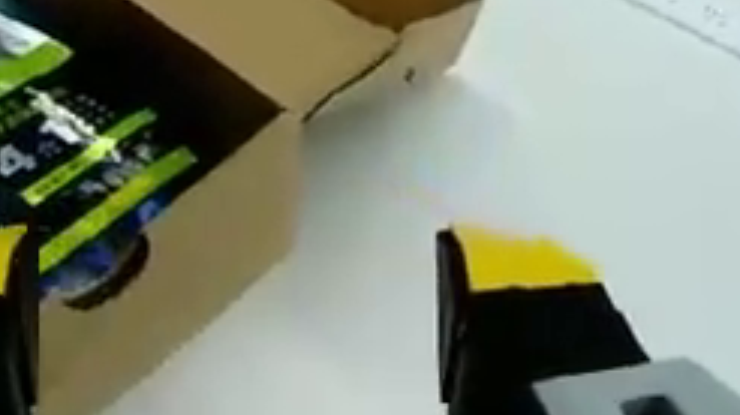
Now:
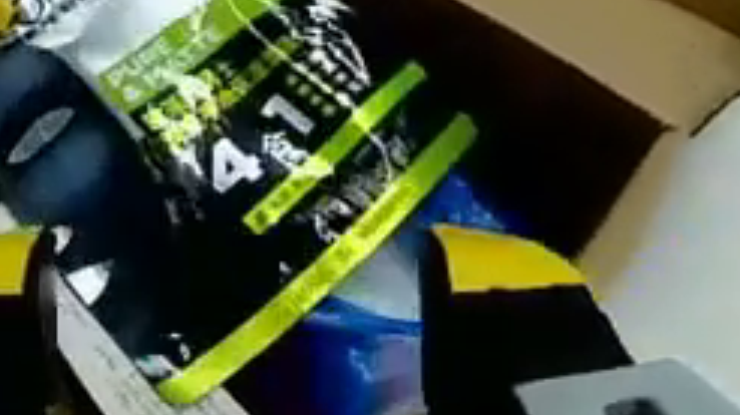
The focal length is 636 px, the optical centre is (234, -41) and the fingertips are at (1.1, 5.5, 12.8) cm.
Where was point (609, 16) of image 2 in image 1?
[289, 28]
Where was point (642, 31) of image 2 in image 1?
[317, 42]
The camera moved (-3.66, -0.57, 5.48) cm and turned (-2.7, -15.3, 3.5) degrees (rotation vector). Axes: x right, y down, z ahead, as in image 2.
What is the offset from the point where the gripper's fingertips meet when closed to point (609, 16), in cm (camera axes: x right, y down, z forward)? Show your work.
Same point in image 1: (289, 28)
Lens distortion: too large to triangulate
Depth: about 20.0 cm
Right of the camera: about 13.5 cm
Down from the camera: about 2.1 cm
Offset = (right, down, depth) - fingertips = (13.5, 2.1, 20.0) - (1.1, 5.5, 12.8) = (12.4, -3.4, 7.2) cm
Is that point where the fingertips would close? no
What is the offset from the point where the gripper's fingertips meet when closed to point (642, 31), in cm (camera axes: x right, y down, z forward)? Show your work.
Same point in image 1: (317, 42)
Lens distortion: too large to triangulate
Depth: about 19.1 cm
Right of the camera: about 14.5 cm
Down from the camera: about 2.6 cm
Offset = (right, down, depth) - fingertips = (14.5, 2.6, 19.1) - (1.1, 5.5, 12.8) = (13.4, -2.9, 6.3) cm
Is that point where the fingertips would close? no
